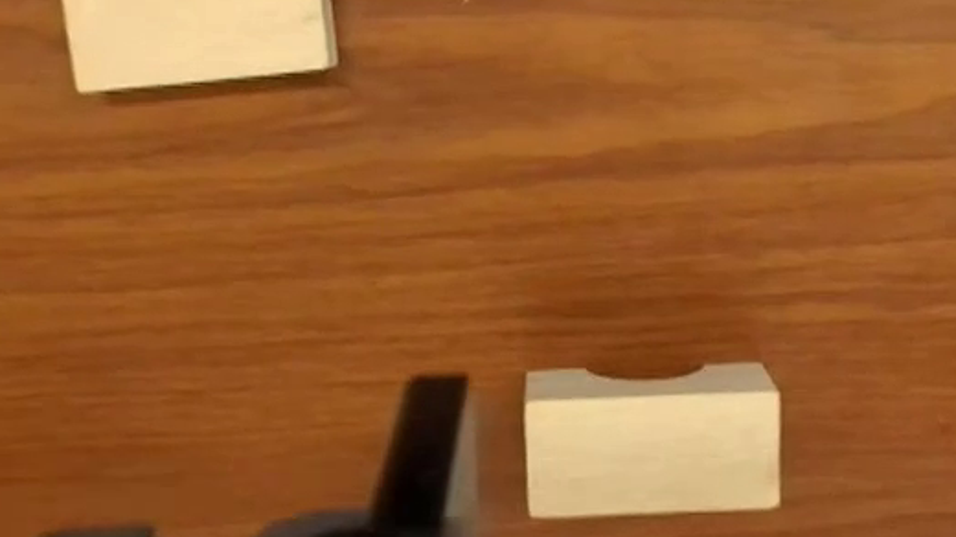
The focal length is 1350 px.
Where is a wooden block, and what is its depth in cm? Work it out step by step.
Pixel: (644, 447)
Edge pixels: (526, 445), (778, 435)
Apparent span = sqrt((778 - 526)**2 + (445 - 435)**2) = 252 px
Actual span ~ 6.0 cm
Depth = focal length * actual span / apparent span = 1350 * 6.0 / 252 = 32.1 cm
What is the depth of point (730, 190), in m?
0.344
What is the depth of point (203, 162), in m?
0.339
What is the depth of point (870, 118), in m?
0.340
